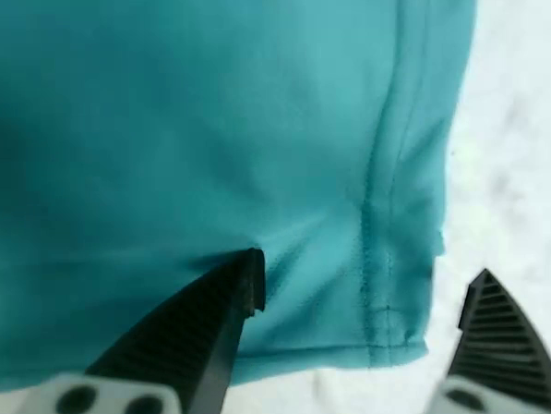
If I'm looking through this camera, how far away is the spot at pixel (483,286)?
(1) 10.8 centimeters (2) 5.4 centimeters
1
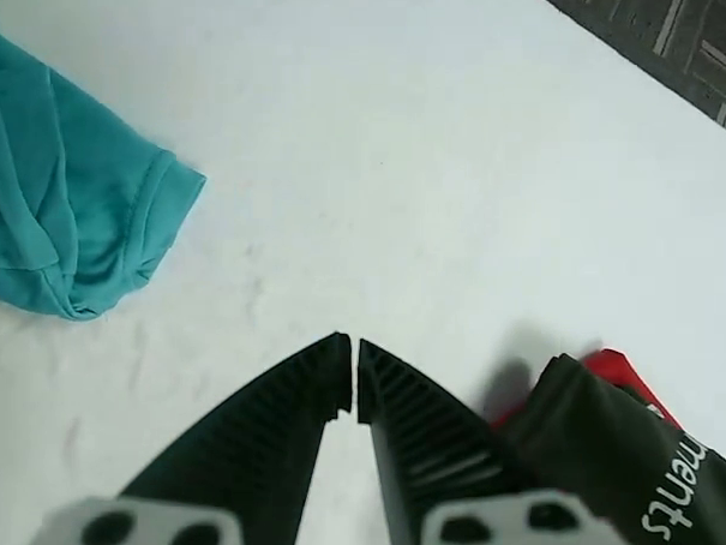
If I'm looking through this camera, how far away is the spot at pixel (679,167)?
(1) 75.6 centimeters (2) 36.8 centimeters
2
